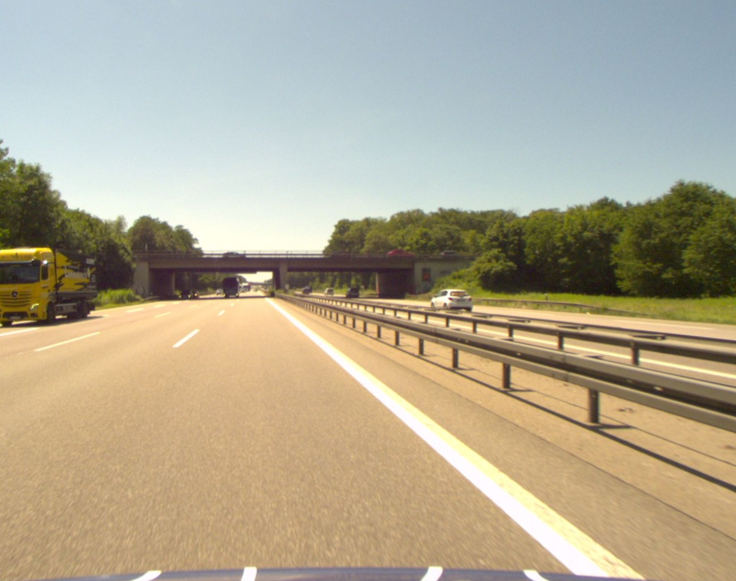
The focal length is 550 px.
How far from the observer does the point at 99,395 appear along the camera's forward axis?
7975mm

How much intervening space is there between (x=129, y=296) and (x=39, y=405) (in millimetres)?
62891

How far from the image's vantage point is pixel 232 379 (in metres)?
9.50

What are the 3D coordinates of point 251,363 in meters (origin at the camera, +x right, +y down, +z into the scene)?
(-2.62, 1.57, 11.42)

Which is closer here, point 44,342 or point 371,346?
point 371,346

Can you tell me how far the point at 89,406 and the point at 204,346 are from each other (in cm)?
767

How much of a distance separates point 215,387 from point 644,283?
7068 centimetres

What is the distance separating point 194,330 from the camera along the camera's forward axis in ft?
66.6

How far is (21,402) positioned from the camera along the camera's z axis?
739 centimetres

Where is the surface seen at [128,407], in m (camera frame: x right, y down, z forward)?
(-3.42, 1.66, 7.13)

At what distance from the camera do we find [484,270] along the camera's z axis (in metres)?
84.5

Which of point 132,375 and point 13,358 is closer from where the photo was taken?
point 132,375

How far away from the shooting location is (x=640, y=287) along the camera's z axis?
7087 cm

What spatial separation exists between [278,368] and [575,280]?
76.8 metres

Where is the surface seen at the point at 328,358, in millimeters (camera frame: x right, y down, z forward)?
(-1040, 1532, 12273)

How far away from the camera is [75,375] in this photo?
9.92 m

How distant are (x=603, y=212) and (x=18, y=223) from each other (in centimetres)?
7880

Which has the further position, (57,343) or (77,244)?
(77,244)

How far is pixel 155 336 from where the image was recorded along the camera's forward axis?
59.0ft

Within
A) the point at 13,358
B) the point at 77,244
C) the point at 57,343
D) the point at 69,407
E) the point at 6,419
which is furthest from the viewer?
the point at 77,244

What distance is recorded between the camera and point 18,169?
38593 mm

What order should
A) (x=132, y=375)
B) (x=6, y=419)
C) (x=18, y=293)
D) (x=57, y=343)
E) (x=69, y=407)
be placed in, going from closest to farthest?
1. (x=6, y=419)
2. (x=69, y=407)
3. (x=132, y=375)
4. (x=57, y=343)
5. (x=18, y=293)

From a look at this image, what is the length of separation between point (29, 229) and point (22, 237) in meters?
3.01
